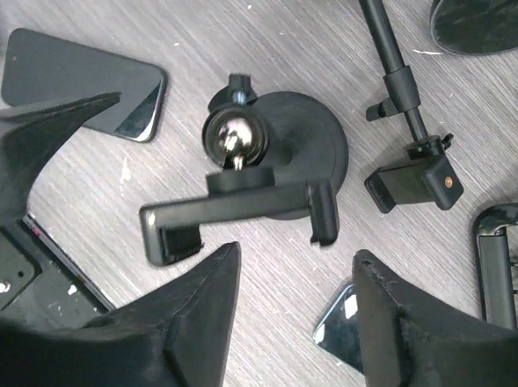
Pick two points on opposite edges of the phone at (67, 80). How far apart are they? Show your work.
Real size ≈ 14.9 cm
Endpoints: (4, 63), (160, 107)
Size in the image = √((160 − 4)² + (107 − 63)²) = 162 px
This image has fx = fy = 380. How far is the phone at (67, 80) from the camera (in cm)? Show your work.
Distance = focal length × real size / size in the image = 380 × 14.9 / 162 = 35.0 cm
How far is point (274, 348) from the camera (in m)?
0.36
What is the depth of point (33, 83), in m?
0.34
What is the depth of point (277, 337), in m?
0.36
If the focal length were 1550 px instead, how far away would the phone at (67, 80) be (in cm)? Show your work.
Distance = focal length × real size / size in the image = 1550 × 14.9 / 162 = 142.6 cm
